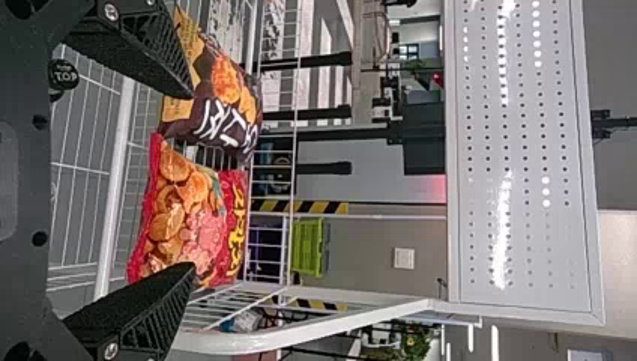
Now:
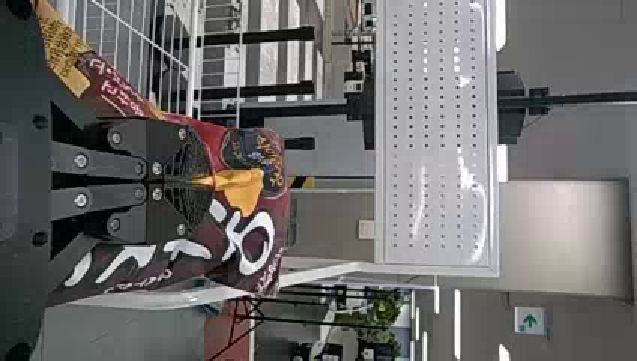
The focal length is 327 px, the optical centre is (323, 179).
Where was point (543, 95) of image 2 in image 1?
[603, 118]
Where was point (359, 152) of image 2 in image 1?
[398, 177]
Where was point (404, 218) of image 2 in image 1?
[483, 250]
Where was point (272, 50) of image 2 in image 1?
[305, 76]
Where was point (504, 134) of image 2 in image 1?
hidden
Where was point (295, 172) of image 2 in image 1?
[329, 197]
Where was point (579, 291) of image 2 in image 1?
out of view
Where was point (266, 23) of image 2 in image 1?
[300, 51]
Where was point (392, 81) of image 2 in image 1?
[465, 97]
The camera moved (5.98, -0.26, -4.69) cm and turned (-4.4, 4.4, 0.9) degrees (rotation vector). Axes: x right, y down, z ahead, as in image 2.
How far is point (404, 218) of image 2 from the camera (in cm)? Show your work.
In image 1: (483, 250)
Lens distortion: small
With the camera's turn undone = (483, 250) rotated by (4.4, -4.4, -0.9) degrees = (452, 220)
Shift in x = 452 − 404 = 48 px
Pixels from centre = 452 − 323 = 129 px
Depth = (focal length × move right − pixels from centre × move ahead) / shift = (327 × 5.98 − 129 × (-4.69)) / 48 = (1955.46 − (-605.01)) / 48 = 2560.47 / 48 = 53.3 cm
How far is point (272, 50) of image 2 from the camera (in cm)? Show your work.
In image 1: (305, 76)
Lens distortion: small
With the camera's turn undone = (305, 76) rotated by (4.4, -4.4, -0.9) degrees = (277, 47)
Shift in x = 277 − 272 = 5 px, too small to triangulate
Depth by eye ≈ 374.5 cm
